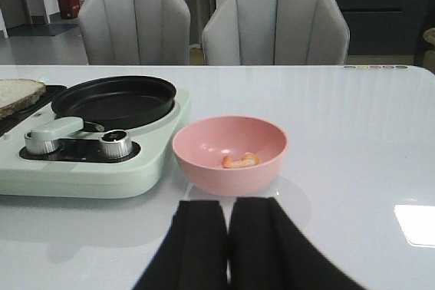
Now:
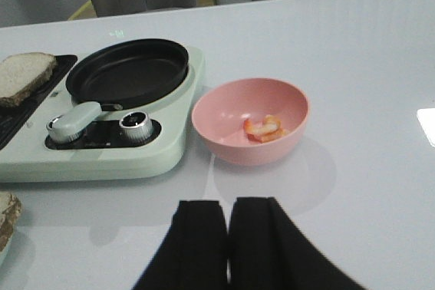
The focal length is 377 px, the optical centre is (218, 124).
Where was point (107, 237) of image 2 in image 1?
[65, 254]
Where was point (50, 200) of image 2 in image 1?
[11, 215]
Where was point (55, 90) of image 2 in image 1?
[39, 112]
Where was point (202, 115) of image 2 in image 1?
[182, 142]
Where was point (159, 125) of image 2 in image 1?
[139, 146]
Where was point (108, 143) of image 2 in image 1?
[84, 158]
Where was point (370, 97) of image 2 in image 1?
[347, 149]
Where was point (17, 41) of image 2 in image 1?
[8, 76]
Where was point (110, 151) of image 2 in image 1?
[84, 164]
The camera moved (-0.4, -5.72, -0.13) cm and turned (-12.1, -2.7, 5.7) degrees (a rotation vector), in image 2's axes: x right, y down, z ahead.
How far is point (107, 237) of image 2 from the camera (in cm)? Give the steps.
In image 1: (65, 254)
Lens distortion: small
Without the rotation = (65, 254) rotated by (12.1, 2.7, -5.7) degrees = (101, 181)
Shift in y = 181 - 237 = -56 px
Pixels from centre = 181 - 124 = 57 px
Depth = (focal length × move down - pixels from centre × move ahead) / shift = (377 × (-5.72) - 57 × (-0.13)) / (-56) = (-2156.44 - (-7.41)) / (-56) = -2149.03 / (-56) = 38.4 cm
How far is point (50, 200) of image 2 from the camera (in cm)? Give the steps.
In image 1: (11, 215)
Lens distortion: small
Without the rotation = (11, 215) rotated by (12.1, 2.7, -5.7) degrees = (45, 151)
Shift in y = 151 - 200 = -49 px
Pixels from centre = 151 - 124 = 27 px
Depth = (focal length × move down - pixels from centre × move ahead) / shift = (377 × (-5.72) - 27 × (-0.13)) / (-49) = (-2156.44 - (-3.51)) / (-49) = -2152.93 / (-49) = 43.9 cm
